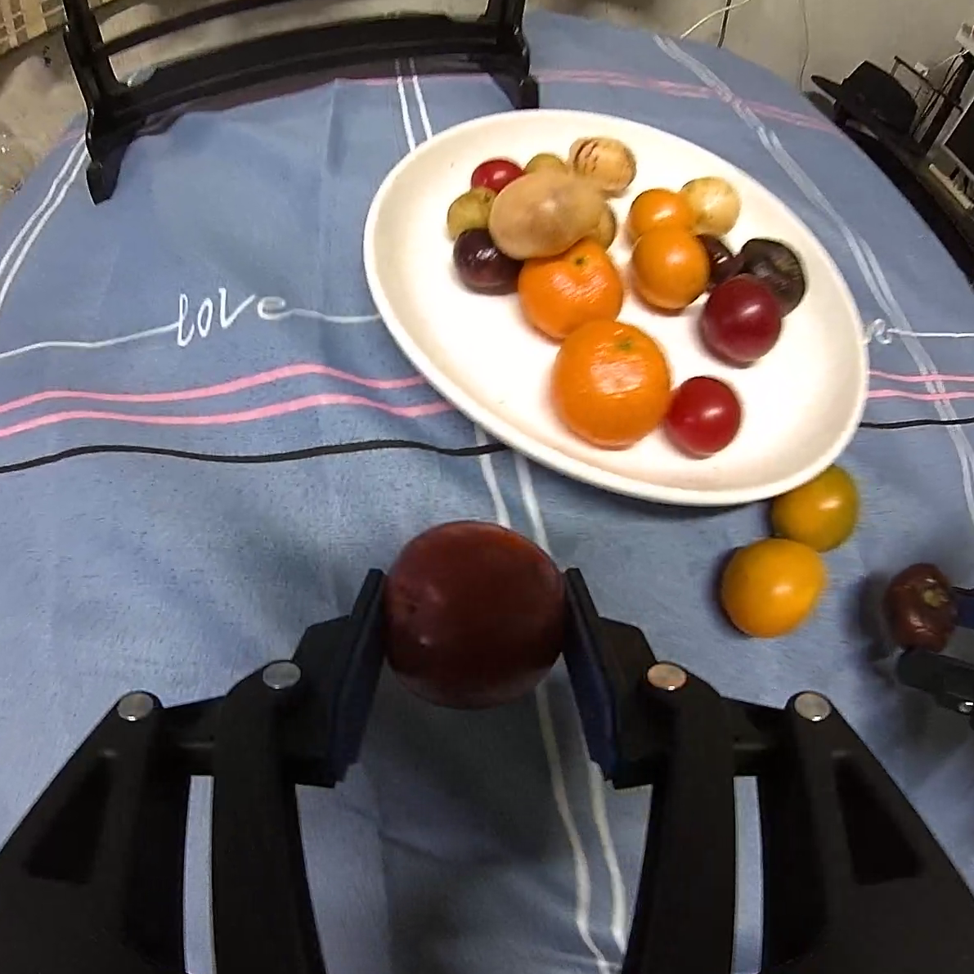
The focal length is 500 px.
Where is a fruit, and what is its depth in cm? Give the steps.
Pixel: (610, 382)
Edge pixels: (592, 443), (629, 325)
Apparent size = √((629 - 592)² + (443 - 325)²) = 124 px
Real size ≈ 4.4 cm
Distance = focal length · real size / apparent size = 500 · 4.4 / 124 = 17.7 cm
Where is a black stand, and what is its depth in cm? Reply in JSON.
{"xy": [487, 42], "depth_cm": 31.6}
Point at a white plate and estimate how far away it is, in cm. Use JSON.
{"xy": [473, 345], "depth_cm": 20.4}
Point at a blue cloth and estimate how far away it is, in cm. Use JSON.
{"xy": [201, 311], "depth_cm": 20.7}
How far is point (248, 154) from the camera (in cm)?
27.1
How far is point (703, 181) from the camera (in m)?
0.233
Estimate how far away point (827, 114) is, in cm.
82.2
